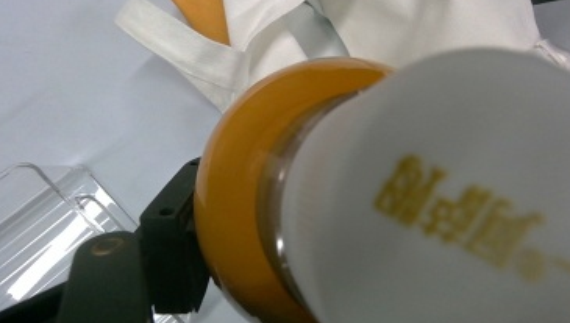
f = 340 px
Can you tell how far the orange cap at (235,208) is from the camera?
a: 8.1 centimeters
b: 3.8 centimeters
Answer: a
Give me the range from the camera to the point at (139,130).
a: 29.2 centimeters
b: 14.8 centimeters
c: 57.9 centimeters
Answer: a
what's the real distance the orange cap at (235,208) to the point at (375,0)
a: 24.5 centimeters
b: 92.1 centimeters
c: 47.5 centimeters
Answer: a
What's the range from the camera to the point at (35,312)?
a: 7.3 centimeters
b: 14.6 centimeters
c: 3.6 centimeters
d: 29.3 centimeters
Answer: a
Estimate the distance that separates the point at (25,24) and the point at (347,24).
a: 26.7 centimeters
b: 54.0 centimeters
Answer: a
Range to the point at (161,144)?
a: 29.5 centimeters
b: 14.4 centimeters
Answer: a
